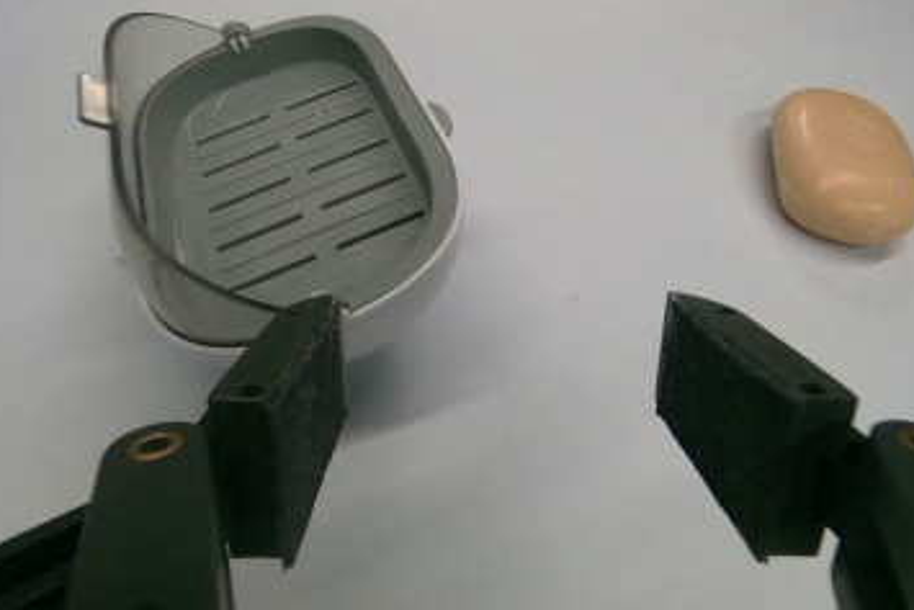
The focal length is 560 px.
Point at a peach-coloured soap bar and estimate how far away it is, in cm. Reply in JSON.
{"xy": [845, 160], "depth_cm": 22.4}
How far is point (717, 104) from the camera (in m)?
0.282
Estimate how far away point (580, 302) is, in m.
0.196
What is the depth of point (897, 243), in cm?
23.3
